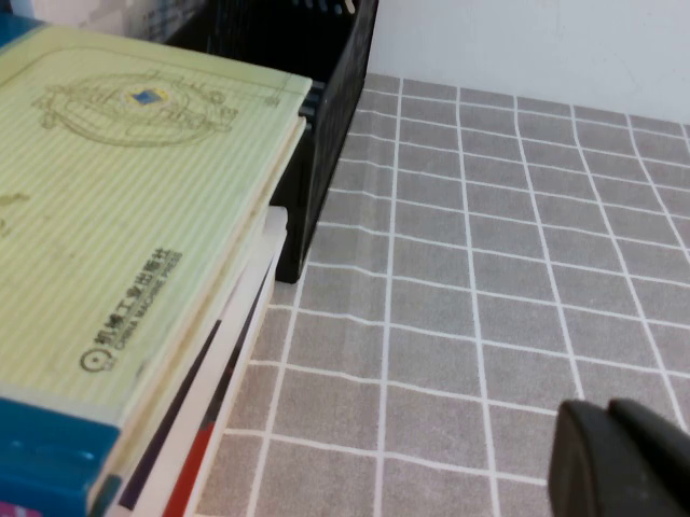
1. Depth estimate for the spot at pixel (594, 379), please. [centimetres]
32.8
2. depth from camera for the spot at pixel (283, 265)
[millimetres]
339
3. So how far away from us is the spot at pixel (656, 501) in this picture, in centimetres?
8.3
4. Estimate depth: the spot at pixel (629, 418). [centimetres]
10.5
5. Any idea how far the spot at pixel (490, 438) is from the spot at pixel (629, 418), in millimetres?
193
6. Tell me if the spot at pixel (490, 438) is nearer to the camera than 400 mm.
Yes.
